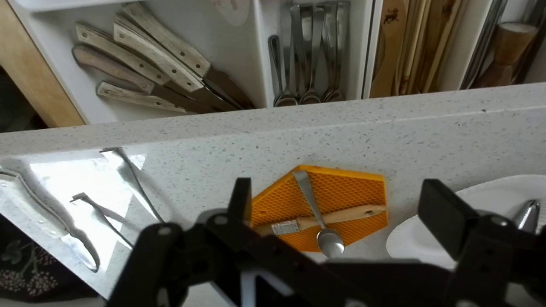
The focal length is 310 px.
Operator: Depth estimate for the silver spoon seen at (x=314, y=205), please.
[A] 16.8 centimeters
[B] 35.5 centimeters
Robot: B
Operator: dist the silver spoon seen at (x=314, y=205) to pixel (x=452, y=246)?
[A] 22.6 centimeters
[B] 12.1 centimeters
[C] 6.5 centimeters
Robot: A
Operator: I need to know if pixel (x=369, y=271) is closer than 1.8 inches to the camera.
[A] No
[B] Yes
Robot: A
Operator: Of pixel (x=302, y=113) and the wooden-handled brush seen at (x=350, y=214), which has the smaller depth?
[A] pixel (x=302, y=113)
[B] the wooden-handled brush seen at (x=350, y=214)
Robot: A
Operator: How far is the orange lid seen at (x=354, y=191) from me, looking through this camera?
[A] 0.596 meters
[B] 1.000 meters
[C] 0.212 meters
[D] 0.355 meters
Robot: D
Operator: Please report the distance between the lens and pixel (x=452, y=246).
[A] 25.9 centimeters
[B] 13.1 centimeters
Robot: B
